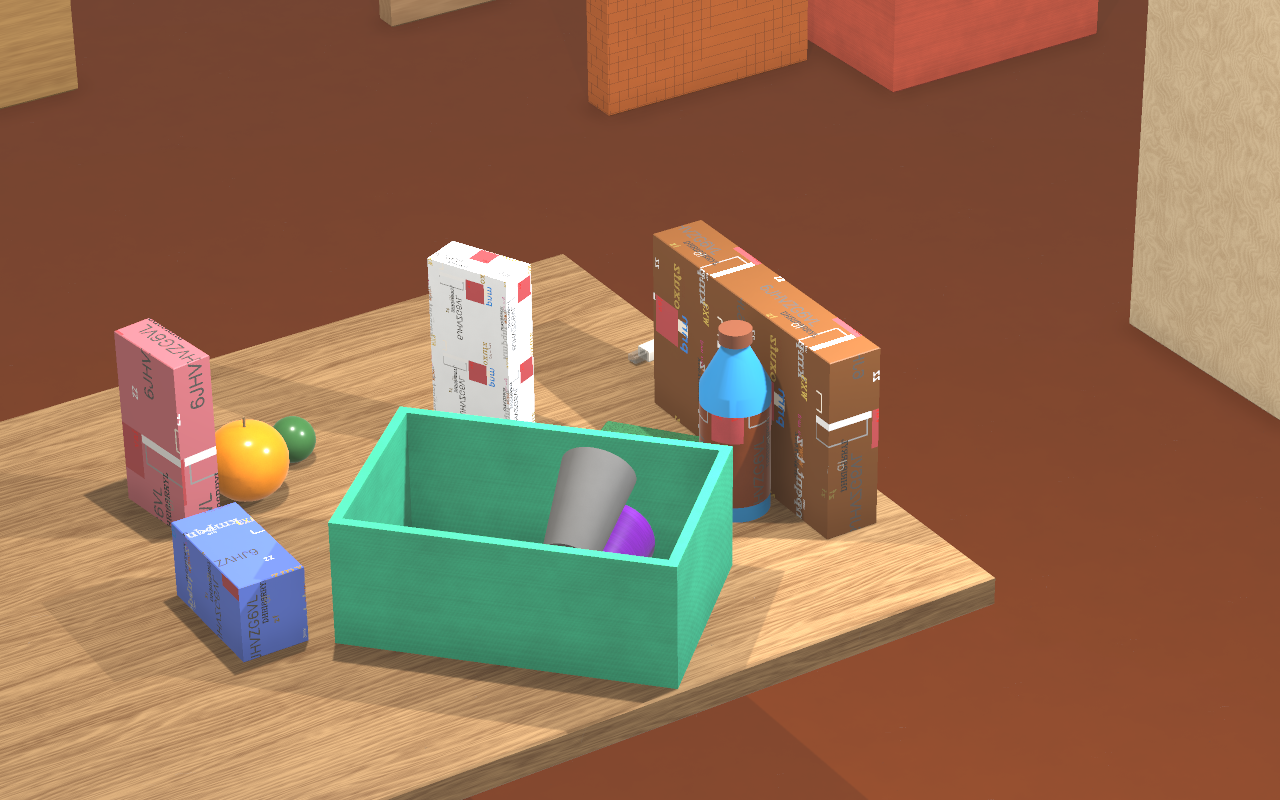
Say how far the ball near (297, 437) is from the box near (481, 333). 0.6 feet
Figure out the depth difference between the spot at (688, 728) and the closer box near (481, 333) 3.0 feet
What's the depth of the ball near (297, 437) in this frame? 11.6 feet
What depth does the camera see the spot at (522, 364) at? 11.6 feet
Between the spot at (393, 301) and the spot at (430, 492), which is nearer the lens? The spot at (430, 492)
From the camera's viewpoint, is the spot at (512, 357) closer in than the spot at (1018, 391)? True or false? True
